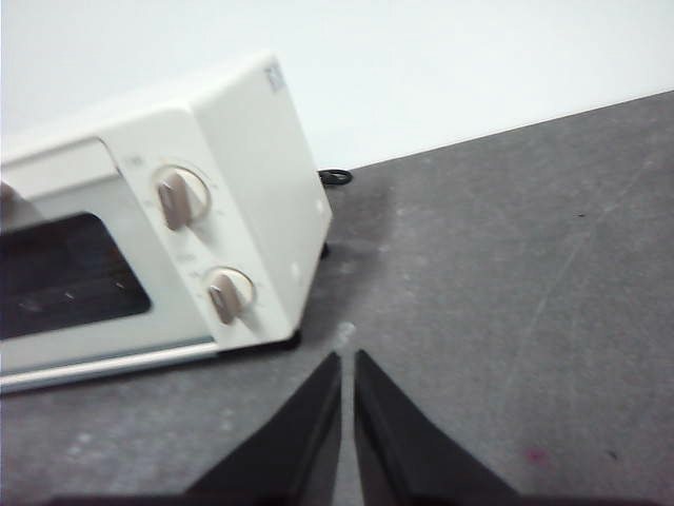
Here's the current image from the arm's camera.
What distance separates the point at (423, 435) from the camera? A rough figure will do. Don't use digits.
Eight centimetres.
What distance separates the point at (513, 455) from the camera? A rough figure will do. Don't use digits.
Twenty-five centimetres.
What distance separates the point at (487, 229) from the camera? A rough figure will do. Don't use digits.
Forty-six centimetres.
